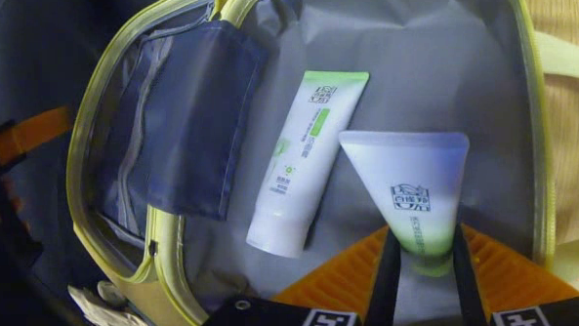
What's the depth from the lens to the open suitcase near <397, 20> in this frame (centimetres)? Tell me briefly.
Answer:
Around 19.6cm.
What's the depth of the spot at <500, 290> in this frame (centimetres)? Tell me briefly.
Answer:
Around 7.9cm.
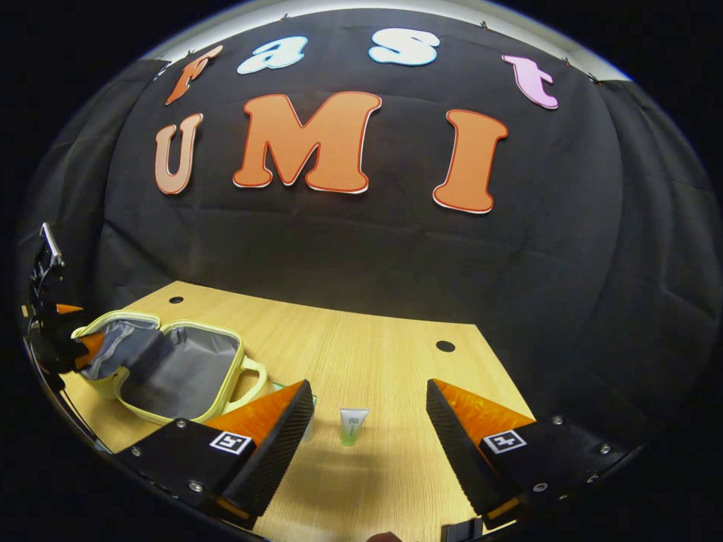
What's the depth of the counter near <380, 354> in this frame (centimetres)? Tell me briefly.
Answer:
Around 52.5cm.
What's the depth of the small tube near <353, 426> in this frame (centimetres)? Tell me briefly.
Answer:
Around 25.1cm.
